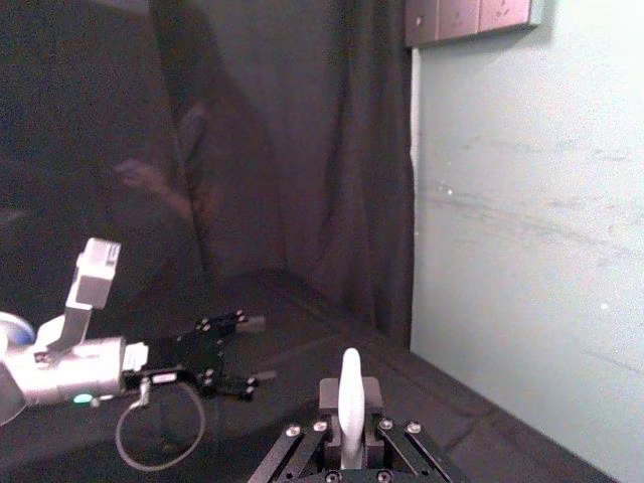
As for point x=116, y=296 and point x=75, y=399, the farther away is point x=116, y=296.
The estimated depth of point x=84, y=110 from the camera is 65.4 centimeters.
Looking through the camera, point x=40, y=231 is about 68.7 centimeters away.
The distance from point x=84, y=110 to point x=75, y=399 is 49.3 centimeters.
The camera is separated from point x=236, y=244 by 84.1 centimeters.
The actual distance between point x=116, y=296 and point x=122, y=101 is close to 36.2 centimeters.
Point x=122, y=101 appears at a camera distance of 67.2 centimeters.
